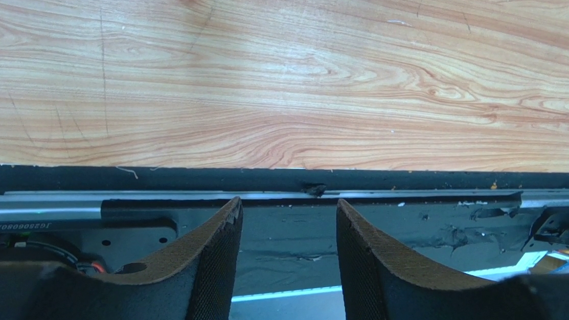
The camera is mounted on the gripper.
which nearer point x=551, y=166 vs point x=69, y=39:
point x=69, y=39
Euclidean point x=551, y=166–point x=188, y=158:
14.3 in
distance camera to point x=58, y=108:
7.7 in
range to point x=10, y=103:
7.4 in
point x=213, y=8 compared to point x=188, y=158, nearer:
point x=213, y=8
